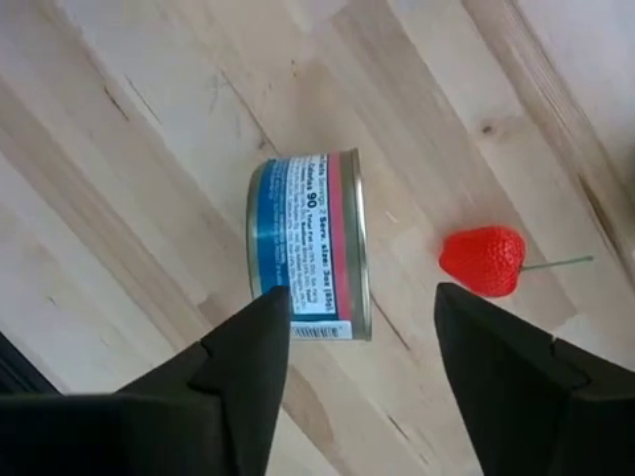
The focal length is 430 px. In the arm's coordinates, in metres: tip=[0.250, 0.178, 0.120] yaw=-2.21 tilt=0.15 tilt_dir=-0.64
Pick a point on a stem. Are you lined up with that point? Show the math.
Stem: pixel (585, 258)
Going straight down, the gripper lands at: (360, 258)
Offset right in the image ≈ 0.135 m
Offset up in the image ≈ -0.024 m
Image right, in the arm's axes = (cos(yaw), sin(yaw)) = (cos(-2.21), sin(-2.21)) = (-0.597, -0.803)
Image up, in the arm's axes = (-sin(yaw), cos(yaw)) = (0.803, -0.597)
Move = offset right × image right + offset up × image up = 0.135 × (-0.597, -0.803) + (-0.024) × (0.803, -0.597) = (-0.100, -0.094) m
New position = tip + move = (0.250, 0.178) + (-0.100, -0.094) = (0.150, 0.084) m
Distance to move = √((-0.100)² + (-0.094)²) = 0.137 m
Lined up (within 0.02 m)? 0.137 ≥ 0.02, so no
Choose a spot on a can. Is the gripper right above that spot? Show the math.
Can: pixel (304, 233)
Going straight down, the gripper lands at: (360, 258)
Offset right in the image ≈ -0.021 m
Offset up in the image ≈ 0.008 m
Image right, in the arm's axes = (cos(yaw), sin(yaw)) = (cos(-2.21), sin(-2.21)) = (-0.597, -0.803)
Image up, in the arm's axes = (-sin(yaw), cos(yaw)) = (0.803, -0.597)
Move = offset right × image right + offset up × image up = -0.021 × (-0.597, -0.803) + 0.008 × (0.803, -0.597) = (0.019, 0.012) m
New position = tip + move = (0.250, 0.178) + (0.019, 0.012) = (0.269, 0.190) m
Distance to move = √(0.019² + 0.012²) = 0.022 m
Lined up (within 0.02 m)? 0.022 ≥ 0.02, so no
